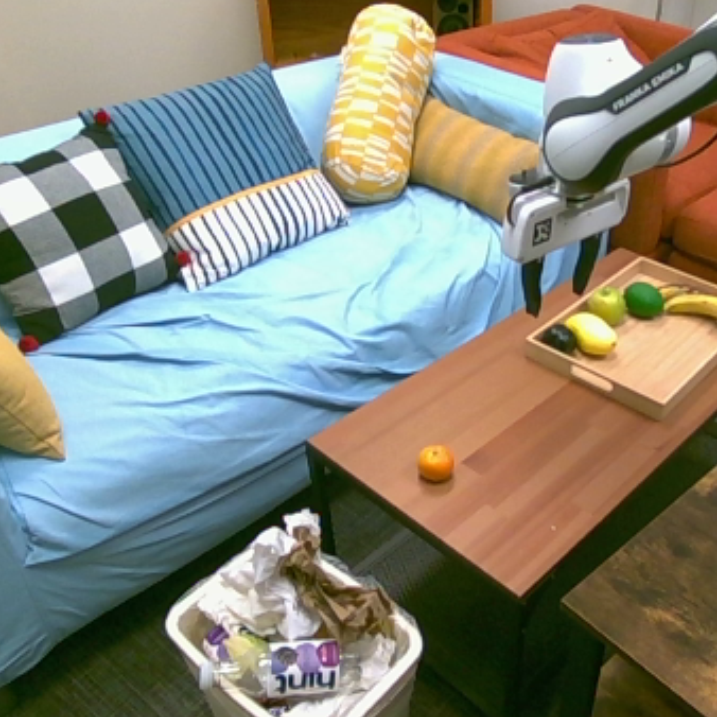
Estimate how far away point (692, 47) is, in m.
0.755
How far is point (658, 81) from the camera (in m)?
0.783
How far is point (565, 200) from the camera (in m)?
1.029
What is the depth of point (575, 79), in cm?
93.6
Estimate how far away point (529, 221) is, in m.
1.002
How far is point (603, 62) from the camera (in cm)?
92.4
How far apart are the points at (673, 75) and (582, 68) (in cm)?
17.9
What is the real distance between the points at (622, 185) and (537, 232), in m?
0.148
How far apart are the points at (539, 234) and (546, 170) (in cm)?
7.6
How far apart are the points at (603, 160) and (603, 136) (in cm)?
2.3
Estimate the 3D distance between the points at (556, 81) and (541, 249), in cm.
20.1
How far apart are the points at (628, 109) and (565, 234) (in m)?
0.266
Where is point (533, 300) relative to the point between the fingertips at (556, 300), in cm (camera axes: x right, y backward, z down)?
-3.5, 4.3, 0.2
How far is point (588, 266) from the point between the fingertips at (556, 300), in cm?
6.3
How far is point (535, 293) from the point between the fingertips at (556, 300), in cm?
6.4
